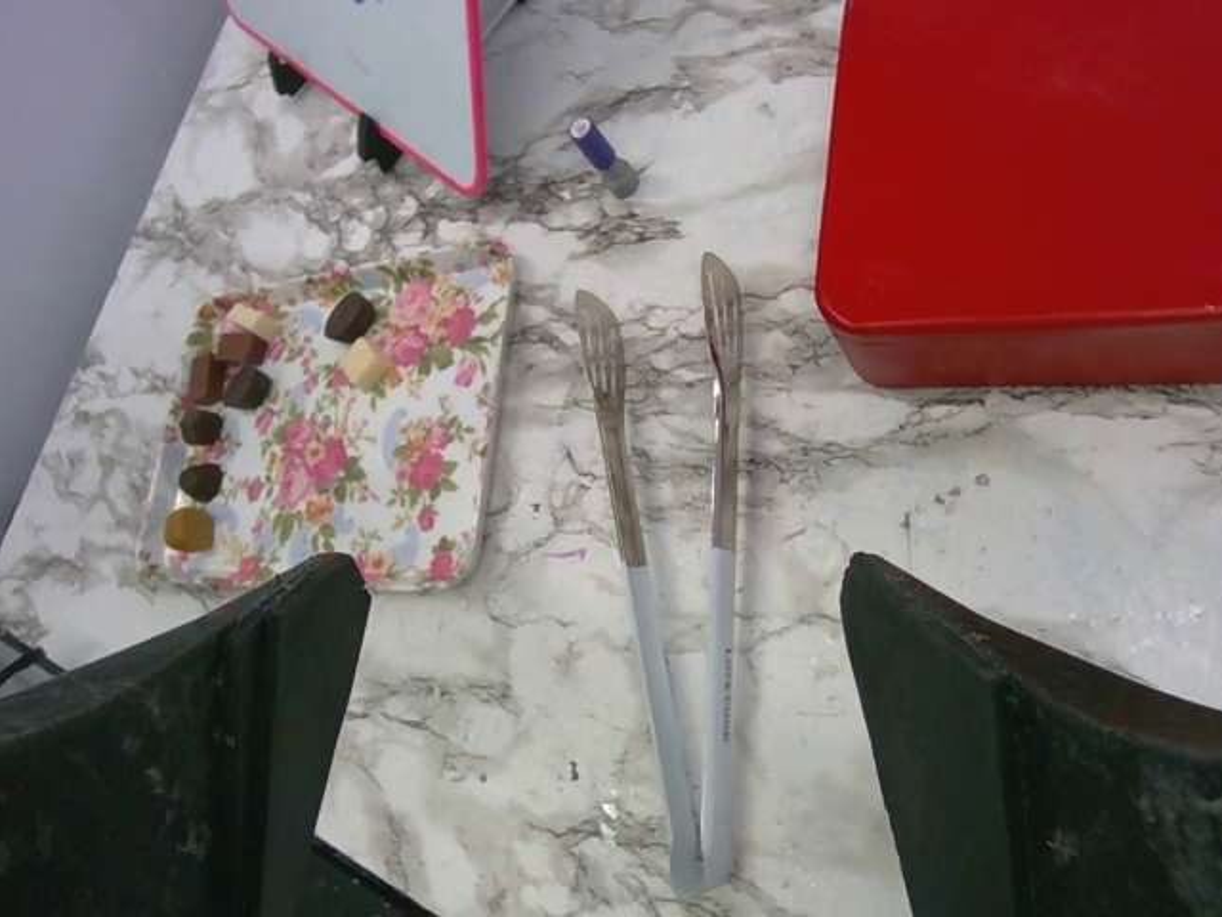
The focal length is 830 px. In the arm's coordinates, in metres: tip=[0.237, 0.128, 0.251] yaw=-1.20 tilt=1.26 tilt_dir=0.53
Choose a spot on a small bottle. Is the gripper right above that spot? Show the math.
Small bottle: pixel (587, 138)
Where the gripper would land: (874, 681)
Gap right in the picture ~ -0.110 m
Gap up in the picture ~ 0.281 m
Picture right, in the arm's axes = (cos(yaw), sin(yaw)) = (cos(-1.20), sin(-1.20)) = (0.362, -0.932)
Picture up, in the arm's axes = (-sin(yaw), cos(yaw)) = (0.932, 0.362)
Move = gap right * picture right + gap up * picture up = -0.110 * (0.362, -0.932) + 0.281 * (0.932, 0.362) = (0.222, 0.204) m
Target = tip + move = (0.237, 0.128) + (0.222, 0.204) = (0.459, 0.332) m
Length of the move = sqrt(0.222**2 + 0.204**2) = 0.301 m
Lined up (within 0.02 m)? 0.301 >= 0.02, so no
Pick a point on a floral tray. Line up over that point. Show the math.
Floral tray: pixel (358, 467)
Where the gripper would land: (874, 681)
Gap right in the picture ~ -0.302 m
Gap up in the picture ~ 0.143 m
Picture right, in the arm's axes = (cos(yaw), sin(yaw)) = (cos(-1.20), sin(-1.20)) = (0.362, -0.932)
Picture up, in the arm's axes = (-sin(yaw), cos(yaw)) = (0.932, 0.362)
Move = gap right * picture right + gap up * picture up = -0.302 * (0.362, -0.932) + 0.143 * (0.932, 0.362) = (0.024, 0.333) m
Target = tip + move = (0.237, 0.128) + (0.024, 0.333) = (0.261, 0.461) m
Length of the move = sqrt(0.024**2 + 0.333**2) = 0.334 m
Lined up before the move (within 0.02 m)? 0.334 >= 0.02, so no
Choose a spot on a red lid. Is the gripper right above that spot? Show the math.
Red lid: pixel (1110, 163)
Where the gripper would land: (874, 681)
Gap right in the picture ~ 0.117 m
Gap up in the picture ~ 0.171 m
Picture right, in the arm's axes = (cos(yaw), sin(yaw)) = (cos(-1.20), sin(-1.20)) = (0.362, -0.932)
Picture up, in the arm's axes = (-sin(yaw), cos(yaw)) = (0.932, 0.362)
Move = gap right * picture right + gap up * picture up = 0.117 * (0.362, -0.932) + 0.171 * (0.932, 0.362) = (0.202, -0.047) m
Target = tip + move = (0.237, 0.128) + (0.202, -0.047) = (0.439, 0.081) m
Length of the move = sqrt(0.202**2 + (-0.047)**2) = 0.207 m
Lined up (within 0.02 m)? 0.207 >= 0.02, so no
